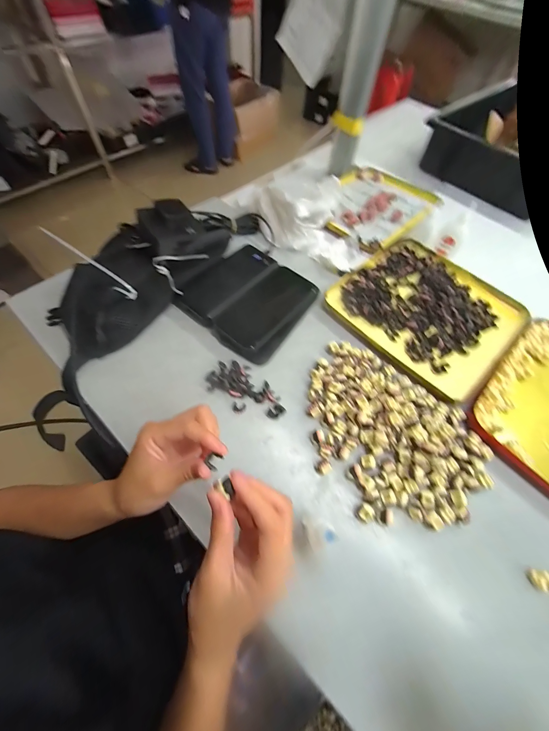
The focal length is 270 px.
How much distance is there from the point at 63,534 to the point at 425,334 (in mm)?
510

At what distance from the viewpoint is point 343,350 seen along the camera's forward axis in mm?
375

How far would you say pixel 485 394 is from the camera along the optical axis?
345 millimetres

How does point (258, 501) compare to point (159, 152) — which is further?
point (159, 152)

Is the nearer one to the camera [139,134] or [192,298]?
[192,298]

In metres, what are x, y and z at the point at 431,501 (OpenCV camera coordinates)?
(0.164, 0.142, 0.286)

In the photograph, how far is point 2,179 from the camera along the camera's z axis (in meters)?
1.537

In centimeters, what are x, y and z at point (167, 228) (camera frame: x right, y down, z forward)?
(-15.1, -19.3, 38.5)

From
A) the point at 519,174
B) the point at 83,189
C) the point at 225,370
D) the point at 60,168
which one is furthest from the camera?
the point at 83,189

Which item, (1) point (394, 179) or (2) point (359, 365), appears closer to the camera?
(2) point (359, 365)

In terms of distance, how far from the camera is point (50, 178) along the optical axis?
66.18 inches

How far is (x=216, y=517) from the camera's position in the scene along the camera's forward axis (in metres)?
0.203

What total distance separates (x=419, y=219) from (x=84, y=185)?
2.372 metres

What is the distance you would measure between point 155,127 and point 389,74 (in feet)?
5.377

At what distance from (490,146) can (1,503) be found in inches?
39.13

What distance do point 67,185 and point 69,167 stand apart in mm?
140

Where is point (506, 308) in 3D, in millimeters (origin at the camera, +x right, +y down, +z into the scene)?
(368, -90, 433)

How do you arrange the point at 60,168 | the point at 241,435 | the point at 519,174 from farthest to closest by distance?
the point at 60,168, the point at 519,174, the point at 241,435

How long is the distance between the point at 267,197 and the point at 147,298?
0.281 metres

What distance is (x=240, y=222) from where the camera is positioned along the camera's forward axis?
481mm

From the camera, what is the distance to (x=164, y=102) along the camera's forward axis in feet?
6.767

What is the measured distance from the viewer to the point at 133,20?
4.988ft

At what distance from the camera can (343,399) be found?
0.338 m
